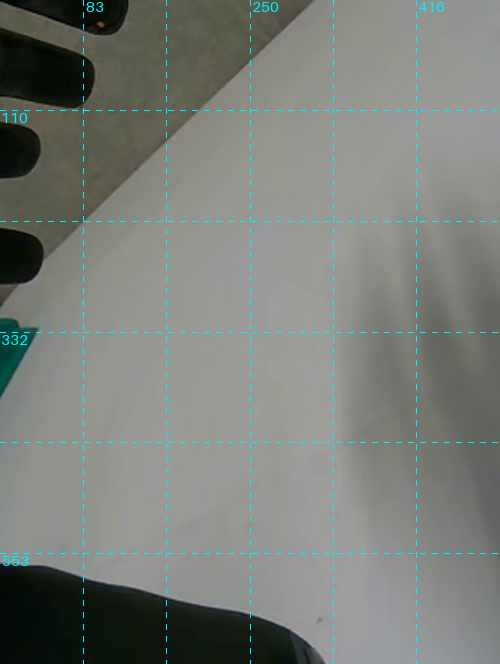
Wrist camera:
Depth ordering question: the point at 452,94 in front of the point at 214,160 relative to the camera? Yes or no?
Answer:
Yes.
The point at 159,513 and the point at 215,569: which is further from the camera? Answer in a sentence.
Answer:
The point at 159,513 lies farther out.
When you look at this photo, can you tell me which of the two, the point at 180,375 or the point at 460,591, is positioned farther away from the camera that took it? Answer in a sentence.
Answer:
My answer is the point at 180,375.
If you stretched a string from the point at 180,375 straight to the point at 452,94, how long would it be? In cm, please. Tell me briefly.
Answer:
Roughly 22.9 centimetres.
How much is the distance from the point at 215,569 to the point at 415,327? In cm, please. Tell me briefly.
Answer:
Estimated: 13.4 centimetres.
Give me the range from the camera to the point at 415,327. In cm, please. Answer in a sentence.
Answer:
I'd say 27.4 centimetres.
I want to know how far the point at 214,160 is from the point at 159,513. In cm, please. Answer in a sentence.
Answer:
It's about 35.5 centimetres.
